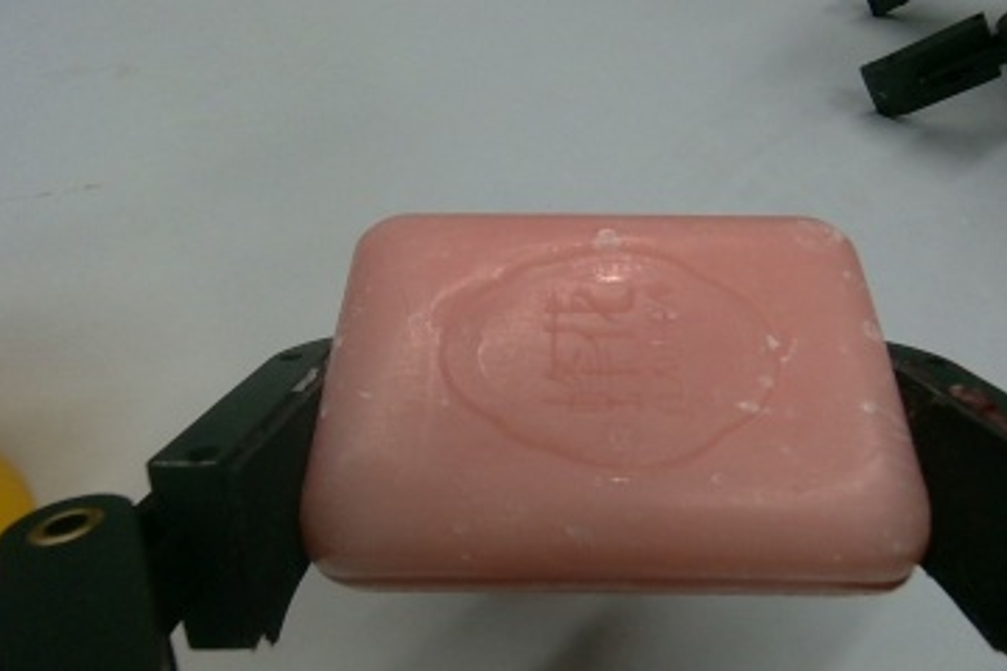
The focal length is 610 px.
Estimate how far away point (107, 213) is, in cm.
19.8
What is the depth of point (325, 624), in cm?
13.1
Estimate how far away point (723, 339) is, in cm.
7.2
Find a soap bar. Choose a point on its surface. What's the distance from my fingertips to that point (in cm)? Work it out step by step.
Where the fingertips would meet: pixel (591, 376), depth ≈ 11.4 cm
Soap bar: pixel (611, 423), depth ≈ 6.7 cm
Forward = object depth - fingertip depth = 6.7 - 11.4 = -4.7 cm
Right of the fingertips ≈ -0.2 cm
Down from the fingertips ≈ 0.2 cm
Total distance = √(forward² + right² + down²) = √((-4.7)² + (-0.2)² + 0.2²) = 4.7 cm
